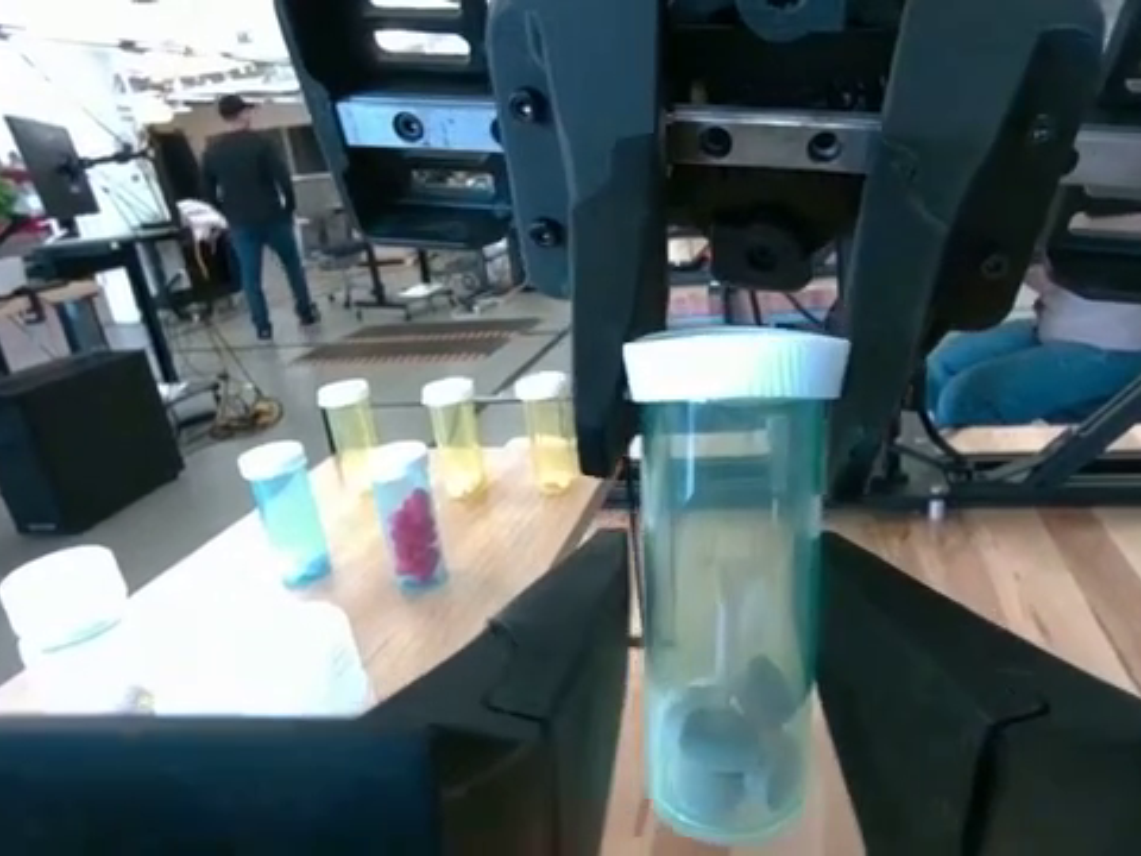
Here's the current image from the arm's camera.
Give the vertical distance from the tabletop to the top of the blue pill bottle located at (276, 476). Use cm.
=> 21.1 cm
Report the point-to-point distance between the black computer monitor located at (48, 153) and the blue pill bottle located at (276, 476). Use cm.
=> 415.7 cm
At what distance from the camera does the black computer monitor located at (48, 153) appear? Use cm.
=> 337.4 cm
